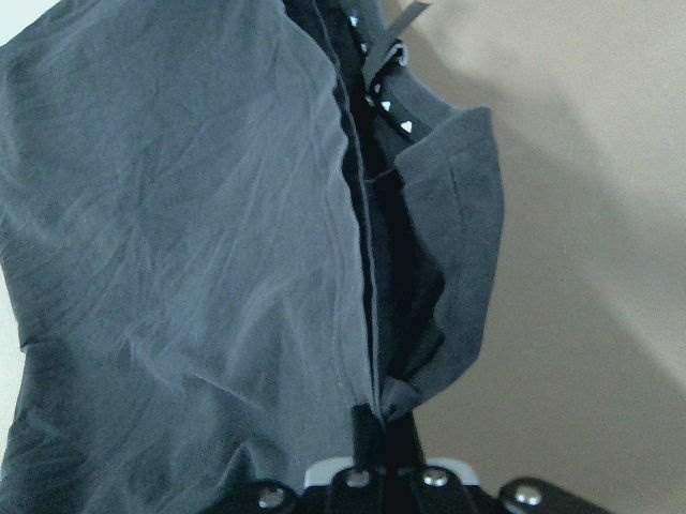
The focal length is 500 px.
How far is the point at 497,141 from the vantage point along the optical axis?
265 millimetres

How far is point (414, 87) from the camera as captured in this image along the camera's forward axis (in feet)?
0.757

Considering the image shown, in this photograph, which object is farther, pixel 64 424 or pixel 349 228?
pixel 64 424

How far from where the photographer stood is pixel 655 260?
222mm

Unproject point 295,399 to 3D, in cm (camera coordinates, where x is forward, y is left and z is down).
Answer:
(24.8, 2.5, 7.2)

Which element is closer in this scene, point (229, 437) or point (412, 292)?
point (412, 292)

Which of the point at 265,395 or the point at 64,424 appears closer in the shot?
the point at 265,395

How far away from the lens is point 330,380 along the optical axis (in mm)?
233

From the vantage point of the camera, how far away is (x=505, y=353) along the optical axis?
0.242 m

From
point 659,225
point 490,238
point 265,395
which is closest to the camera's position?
point 490,238

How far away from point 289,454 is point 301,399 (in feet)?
0.088

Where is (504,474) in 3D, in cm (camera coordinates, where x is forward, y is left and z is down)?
(23.1, -7.4, 10.2)

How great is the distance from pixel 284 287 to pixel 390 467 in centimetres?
15.5

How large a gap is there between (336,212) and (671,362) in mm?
165

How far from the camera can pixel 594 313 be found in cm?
22.9

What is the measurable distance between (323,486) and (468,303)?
90mm

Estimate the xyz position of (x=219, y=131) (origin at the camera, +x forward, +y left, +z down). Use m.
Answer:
(0.323, 0.082, -0.081)

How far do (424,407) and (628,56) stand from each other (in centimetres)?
20.1

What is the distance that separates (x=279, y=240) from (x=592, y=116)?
0.175 m

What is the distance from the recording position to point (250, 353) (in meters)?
0.271

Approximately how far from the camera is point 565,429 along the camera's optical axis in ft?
0.736

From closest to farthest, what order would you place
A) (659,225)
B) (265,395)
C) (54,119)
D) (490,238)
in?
1. (490,238)
2. (659,225)
3. (265,395)
4. (54,119)

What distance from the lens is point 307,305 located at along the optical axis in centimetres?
25.5
